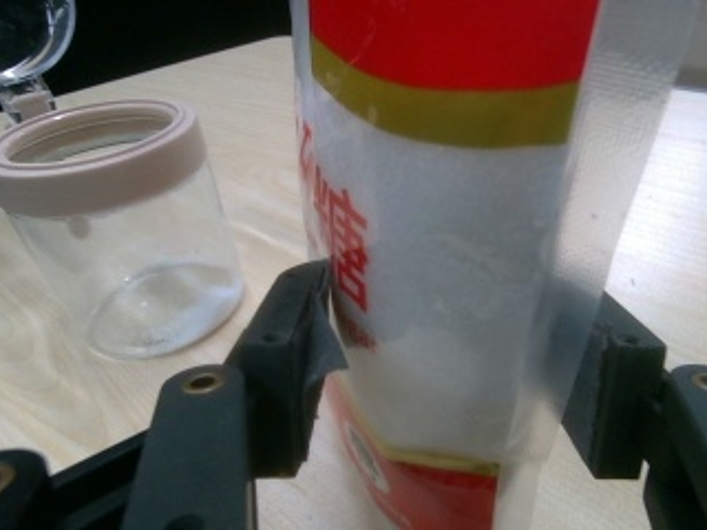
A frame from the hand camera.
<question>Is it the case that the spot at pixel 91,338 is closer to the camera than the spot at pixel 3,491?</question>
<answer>no</answer>
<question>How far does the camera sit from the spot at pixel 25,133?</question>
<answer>0.202 m</answer>
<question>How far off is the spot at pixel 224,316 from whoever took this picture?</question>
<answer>0.232 m</answer>
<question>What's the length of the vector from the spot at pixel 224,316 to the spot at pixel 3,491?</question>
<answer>0.180 m</answer>
